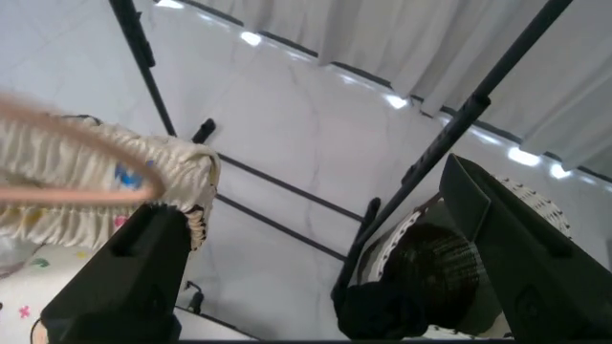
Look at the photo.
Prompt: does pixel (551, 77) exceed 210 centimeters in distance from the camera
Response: no

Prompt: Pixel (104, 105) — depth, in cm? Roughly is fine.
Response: Measured from the camera, pixel (104, 105) is 124 centimeters away.

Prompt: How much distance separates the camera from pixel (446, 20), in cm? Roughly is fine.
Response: The z-distance from the camera to pixel (446, 20) is 115 centimeters.

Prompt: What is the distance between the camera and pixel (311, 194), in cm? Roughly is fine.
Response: The depth of pixel (311, 194) is 117 centimeters.

